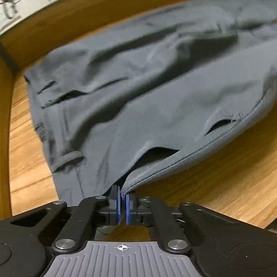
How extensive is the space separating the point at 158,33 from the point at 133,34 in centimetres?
5.1

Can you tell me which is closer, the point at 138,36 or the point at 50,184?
the point at 50,184

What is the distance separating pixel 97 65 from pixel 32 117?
0.496 feet

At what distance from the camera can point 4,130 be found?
30.2 cm

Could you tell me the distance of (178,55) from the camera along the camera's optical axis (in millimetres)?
282

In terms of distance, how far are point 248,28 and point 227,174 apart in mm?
370

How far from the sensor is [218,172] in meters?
0.21

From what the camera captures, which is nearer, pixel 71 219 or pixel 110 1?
pixel 71 219

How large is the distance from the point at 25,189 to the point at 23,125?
0.460 ft

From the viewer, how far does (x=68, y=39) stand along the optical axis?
0.47 meters

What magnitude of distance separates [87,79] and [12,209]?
24.4cm

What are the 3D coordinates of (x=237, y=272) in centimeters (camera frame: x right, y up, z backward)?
(3.2, -4.1, -4.3)

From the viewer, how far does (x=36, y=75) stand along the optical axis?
0.36m

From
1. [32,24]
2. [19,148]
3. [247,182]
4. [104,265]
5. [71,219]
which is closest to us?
[104,265]

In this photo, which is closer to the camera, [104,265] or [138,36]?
[104,265]

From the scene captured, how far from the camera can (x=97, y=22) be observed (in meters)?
0.47

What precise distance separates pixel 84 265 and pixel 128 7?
0.59m

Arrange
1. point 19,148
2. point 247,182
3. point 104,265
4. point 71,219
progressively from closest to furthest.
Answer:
1. point 104,265
2. point 71,219
3. point 247,182
4. point 19,148

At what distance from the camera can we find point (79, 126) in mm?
235

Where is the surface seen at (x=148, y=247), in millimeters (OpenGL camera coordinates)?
(4, -38, -60)

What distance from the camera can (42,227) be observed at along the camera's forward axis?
2.56 inches

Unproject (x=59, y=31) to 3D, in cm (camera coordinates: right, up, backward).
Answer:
(-21.3, 30.1, -44.0)

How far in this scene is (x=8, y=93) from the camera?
1.227 ft
